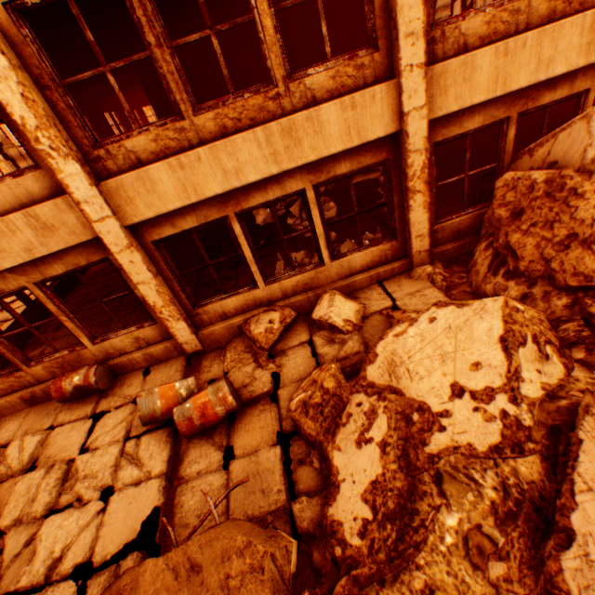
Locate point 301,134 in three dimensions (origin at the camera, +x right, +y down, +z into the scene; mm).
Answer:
(62, -2434, 4438)

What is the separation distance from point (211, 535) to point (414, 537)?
5.69 feet

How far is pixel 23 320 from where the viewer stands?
547cm

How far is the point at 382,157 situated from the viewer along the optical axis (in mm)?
4957

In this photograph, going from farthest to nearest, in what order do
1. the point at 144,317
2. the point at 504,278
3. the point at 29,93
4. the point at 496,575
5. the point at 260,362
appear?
the point at 144,317 → the point at 260,362 → the point at 504,278 → the point at 29,93 → the point at 496,575

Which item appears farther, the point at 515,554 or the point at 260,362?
the point at 260,362

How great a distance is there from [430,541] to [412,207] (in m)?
4.72

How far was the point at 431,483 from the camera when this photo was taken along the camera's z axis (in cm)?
283

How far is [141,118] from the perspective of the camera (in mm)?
23859

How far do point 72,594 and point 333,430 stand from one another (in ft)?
11.5

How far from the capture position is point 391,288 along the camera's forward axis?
19.2 ft

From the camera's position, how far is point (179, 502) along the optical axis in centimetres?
405

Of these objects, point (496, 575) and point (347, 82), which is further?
point (347, 82)

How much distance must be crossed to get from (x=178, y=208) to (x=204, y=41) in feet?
27.0

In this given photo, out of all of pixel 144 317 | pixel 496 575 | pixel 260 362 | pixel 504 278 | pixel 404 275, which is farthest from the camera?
pixel 144 317

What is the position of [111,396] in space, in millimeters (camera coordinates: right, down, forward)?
(-3657, 1942, 5836)

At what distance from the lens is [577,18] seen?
14.0 ft

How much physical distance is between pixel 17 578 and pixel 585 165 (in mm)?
8872

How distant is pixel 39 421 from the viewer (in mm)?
5824

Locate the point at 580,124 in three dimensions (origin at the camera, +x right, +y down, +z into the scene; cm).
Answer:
(368, -225, 386)

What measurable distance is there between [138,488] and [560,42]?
350 inches

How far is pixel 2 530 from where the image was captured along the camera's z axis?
13.8 feet

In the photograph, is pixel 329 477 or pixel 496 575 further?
pixel 329 477
